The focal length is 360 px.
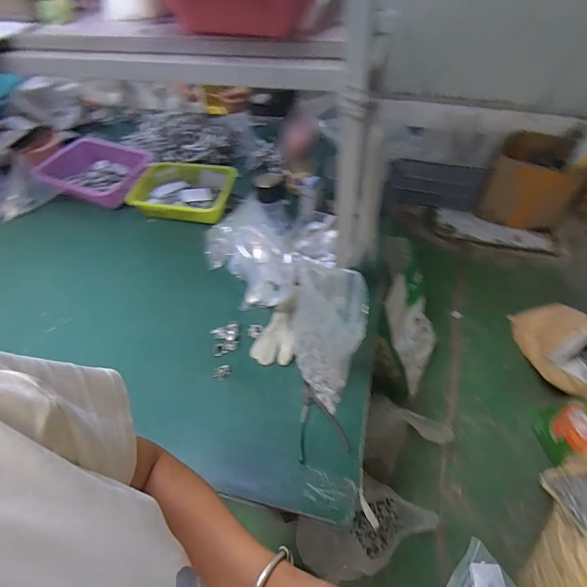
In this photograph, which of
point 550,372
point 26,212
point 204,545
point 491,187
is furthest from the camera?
point 491,187

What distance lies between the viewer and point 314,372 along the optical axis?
0.682 m

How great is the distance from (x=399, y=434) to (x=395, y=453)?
0.062 metres

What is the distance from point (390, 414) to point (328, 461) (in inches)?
19.28

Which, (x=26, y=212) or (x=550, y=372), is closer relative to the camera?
(x=26, y=212)

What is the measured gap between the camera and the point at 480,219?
1.895 metres

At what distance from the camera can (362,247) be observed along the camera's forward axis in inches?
26.51

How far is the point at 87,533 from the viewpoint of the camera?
7.47 inches

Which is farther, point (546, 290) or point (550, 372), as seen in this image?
point (546, 290)

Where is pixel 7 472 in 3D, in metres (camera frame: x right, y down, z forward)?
(-0.143, 0.089, 0.180)

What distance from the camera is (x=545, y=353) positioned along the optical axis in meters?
1.232

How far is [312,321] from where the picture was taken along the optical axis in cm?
71.6

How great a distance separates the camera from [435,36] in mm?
1275

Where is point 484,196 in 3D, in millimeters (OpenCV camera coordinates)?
(981, -498, 1857)

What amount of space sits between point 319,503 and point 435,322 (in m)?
1.253

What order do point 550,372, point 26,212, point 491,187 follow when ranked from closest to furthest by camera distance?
point 26,212, point 550,372, point 491,187

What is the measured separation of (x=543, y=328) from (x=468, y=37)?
1104 mm

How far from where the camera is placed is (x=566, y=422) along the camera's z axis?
114.3 centimetres

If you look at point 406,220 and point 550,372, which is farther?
point 406,220

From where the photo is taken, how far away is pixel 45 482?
0.627 ft

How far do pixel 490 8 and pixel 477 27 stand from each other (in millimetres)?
63

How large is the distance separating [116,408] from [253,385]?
0.393 m

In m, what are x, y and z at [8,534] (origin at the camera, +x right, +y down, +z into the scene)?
(-0.132, 0.112, 0.167)
